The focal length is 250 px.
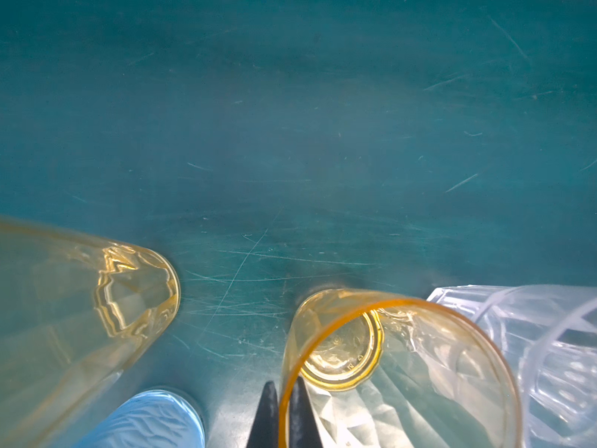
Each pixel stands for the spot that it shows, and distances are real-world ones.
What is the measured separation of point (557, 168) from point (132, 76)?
11.84 inches

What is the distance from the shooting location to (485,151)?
0.620 feet

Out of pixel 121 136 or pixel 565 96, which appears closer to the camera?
pixel 121 136

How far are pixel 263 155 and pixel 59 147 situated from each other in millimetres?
141

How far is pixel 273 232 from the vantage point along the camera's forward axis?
173 millimetres

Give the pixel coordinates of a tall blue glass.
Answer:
(151, 419)

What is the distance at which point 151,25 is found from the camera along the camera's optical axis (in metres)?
0.177

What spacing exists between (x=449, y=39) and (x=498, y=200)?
0.110 meters

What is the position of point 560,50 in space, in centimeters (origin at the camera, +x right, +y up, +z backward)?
(17.9, 11.1, -19.8)

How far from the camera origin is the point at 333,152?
18.1 cm

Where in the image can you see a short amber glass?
[391,369]

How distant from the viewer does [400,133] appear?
18.5 centimetres

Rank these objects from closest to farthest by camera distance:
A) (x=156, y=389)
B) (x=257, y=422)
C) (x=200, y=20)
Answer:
(x=257, y=422) → (x=156, y=389) → (x=200, y=20)

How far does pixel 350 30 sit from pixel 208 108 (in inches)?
4.36

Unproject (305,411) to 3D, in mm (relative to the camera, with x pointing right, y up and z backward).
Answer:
(2, -53, -72)

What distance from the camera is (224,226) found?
171 millimetres

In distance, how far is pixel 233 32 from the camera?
0.181 meters

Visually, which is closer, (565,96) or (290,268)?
(290,268)

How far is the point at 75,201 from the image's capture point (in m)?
0.164
